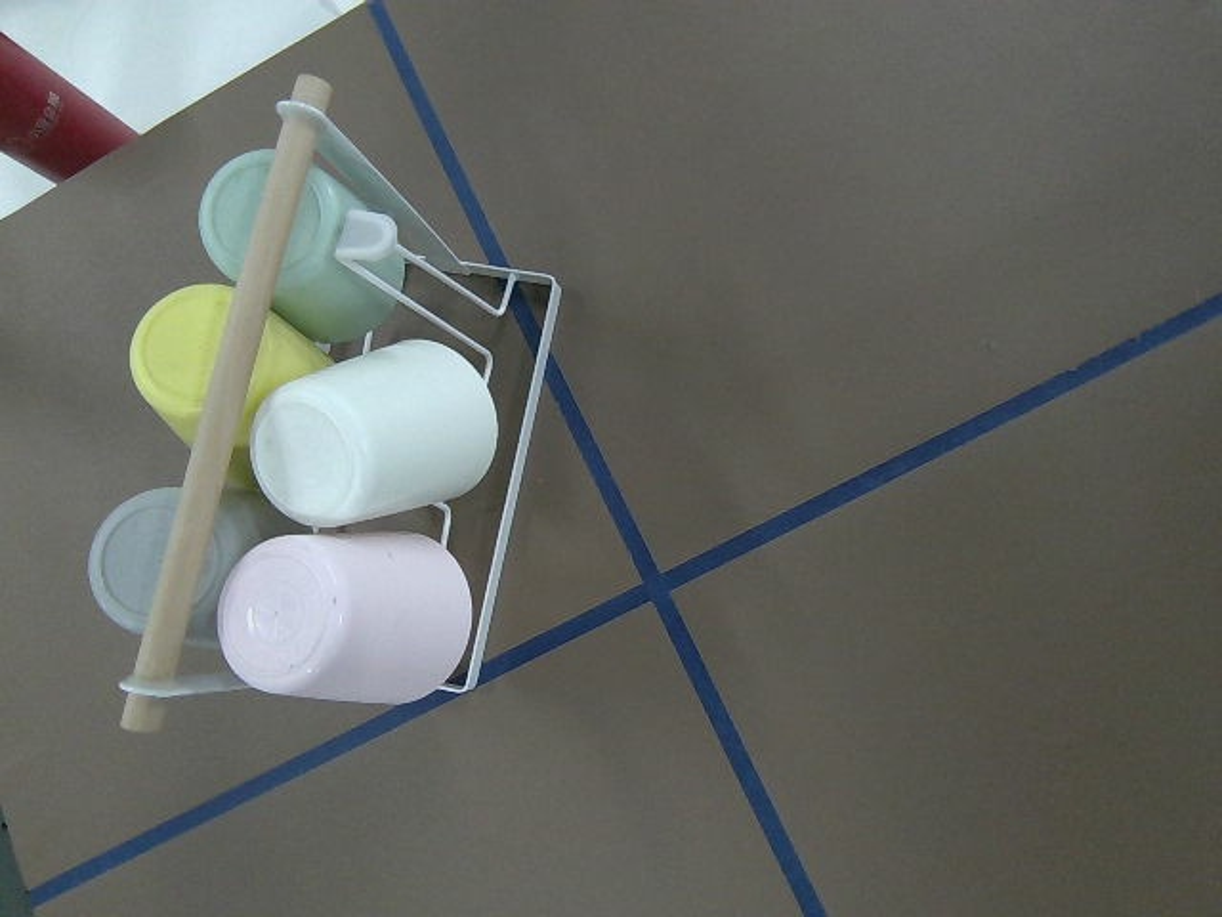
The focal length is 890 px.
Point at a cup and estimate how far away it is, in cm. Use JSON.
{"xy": [384, 434], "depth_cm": 33.7}
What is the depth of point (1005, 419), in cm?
44.2
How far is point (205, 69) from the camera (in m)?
0.674
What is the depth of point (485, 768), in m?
0.461
